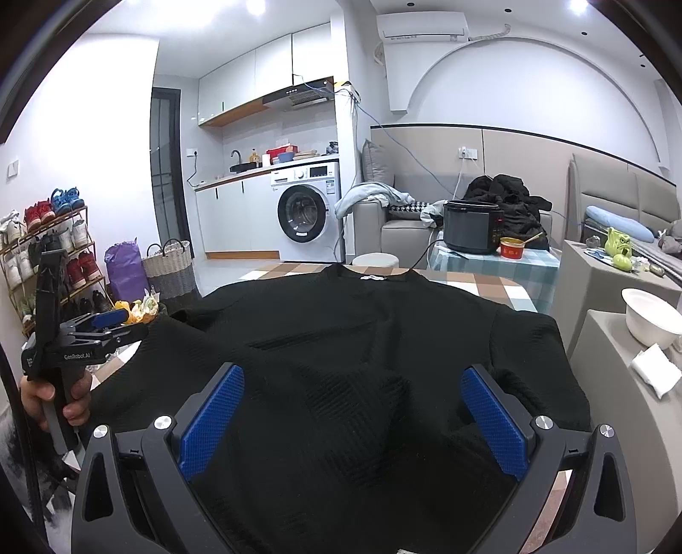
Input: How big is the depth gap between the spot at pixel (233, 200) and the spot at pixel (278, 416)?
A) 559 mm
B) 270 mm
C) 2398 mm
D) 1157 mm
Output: C
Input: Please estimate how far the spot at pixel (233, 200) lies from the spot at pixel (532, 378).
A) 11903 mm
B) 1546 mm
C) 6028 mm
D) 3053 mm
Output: D
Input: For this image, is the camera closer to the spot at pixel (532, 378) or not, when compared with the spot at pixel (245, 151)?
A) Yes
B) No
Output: A
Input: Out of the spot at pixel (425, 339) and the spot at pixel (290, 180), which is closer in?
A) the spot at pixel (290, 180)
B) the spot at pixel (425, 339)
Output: B
